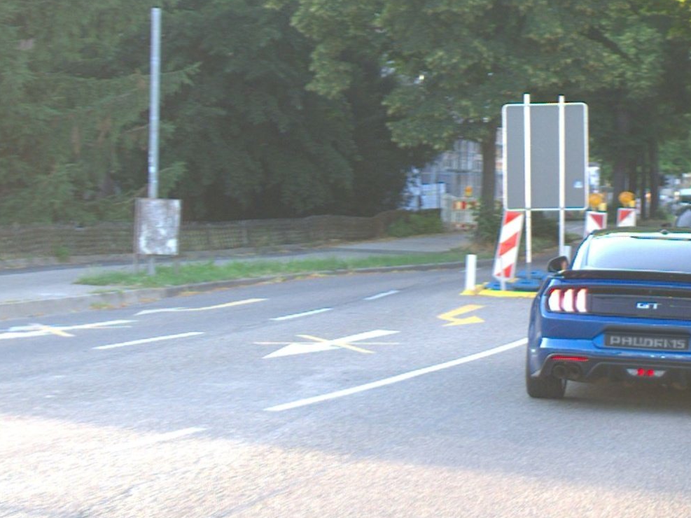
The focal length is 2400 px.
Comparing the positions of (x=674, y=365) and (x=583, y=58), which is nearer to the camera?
(x=674, y=365)

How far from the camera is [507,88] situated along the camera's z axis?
53232 millimetres

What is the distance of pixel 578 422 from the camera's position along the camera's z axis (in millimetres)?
16902

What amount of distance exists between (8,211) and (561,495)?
30973 mm

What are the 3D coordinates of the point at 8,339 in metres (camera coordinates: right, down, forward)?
(-3.21, 0.76, 22.78)

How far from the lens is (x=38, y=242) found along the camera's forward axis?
3917 centimetres

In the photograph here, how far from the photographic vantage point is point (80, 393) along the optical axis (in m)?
17.4

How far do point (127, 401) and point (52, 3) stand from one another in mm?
27257

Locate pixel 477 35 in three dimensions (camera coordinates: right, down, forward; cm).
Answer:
(292, -490, 5295)

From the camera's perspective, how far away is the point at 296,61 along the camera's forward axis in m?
63.2

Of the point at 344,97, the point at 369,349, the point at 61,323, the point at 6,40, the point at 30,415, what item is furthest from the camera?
the point at 344,97

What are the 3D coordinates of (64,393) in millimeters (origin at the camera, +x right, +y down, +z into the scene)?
(-2029, 962, 17287)

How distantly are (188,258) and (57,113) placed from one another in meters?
5.92

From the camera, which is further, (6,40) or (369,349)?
(6,40)

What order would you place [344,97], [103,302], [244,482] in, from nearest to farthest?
1. [244,482]
2. [103,302]
3. [344,97]

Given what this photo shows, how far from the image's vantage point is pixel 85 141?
1697 inches

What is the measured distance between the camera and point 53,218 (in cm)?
4213

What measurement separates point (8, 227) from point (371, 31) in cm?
2538

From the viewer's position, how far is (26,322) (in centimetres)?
2553

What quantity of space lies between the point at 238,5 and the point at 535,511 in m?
52.0

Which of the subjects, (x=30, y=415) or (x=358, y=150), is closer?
(x=30, y=415)

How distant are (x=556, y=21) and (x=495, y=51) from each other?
156 centimetres

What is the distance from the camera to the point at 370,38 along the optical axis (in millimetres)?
65633
